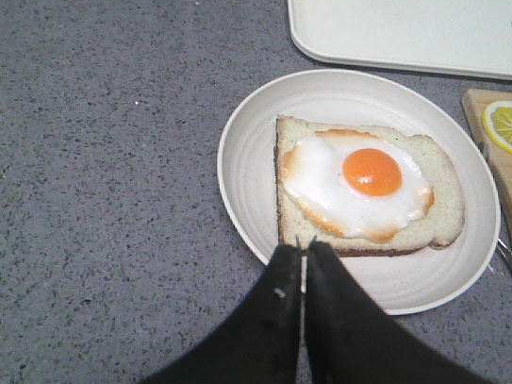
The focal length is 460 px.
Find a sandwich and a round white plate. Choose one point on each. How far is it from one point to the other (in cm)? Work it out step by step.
Sandwich: pixel (363, 182), depth ~ 31.2 cm
Round white plate: pixel (250, 149), depth ~ 33.4 cm
Gap across the image ~ 8.2 cm
Depth gap = 33.4 - 31.2 = 2.2 cm
Distance = sqrt(gap across the image**2 + depth gap**2) = sqrt(8.2**2 + 2.2**2) = 8.5 cm
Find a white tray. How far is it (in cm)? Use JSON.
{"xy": [424, 17], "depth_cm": 49.2}
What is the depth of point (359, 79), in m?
0.38
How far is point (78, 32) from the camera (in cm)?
37.4
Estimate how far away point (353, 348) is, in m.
0.07
